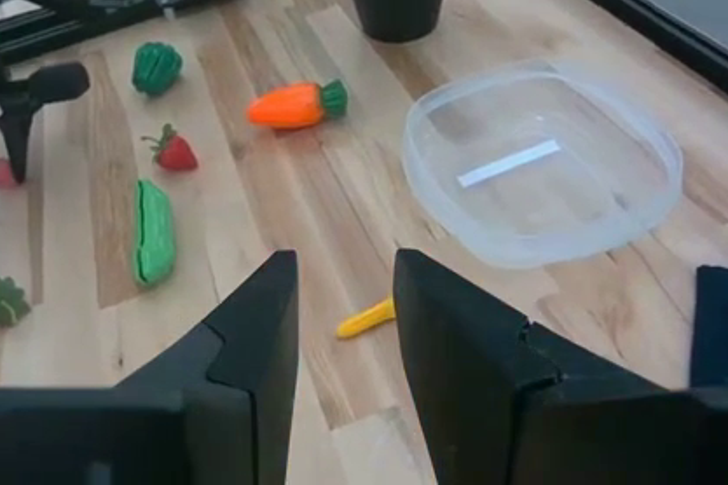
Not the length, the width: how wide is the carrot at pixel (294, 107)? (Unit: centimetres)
~3.9 cm
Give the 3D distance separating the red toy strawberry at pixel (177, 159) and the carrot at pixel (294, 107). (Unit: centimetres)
~11.4 cm
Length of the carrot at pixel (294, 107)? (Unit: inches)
~3.6 in
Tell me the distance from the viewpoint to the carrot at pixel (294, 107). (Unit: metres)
~0.506 m
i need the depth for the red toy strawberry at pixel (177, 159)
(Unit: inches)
~19.9 in
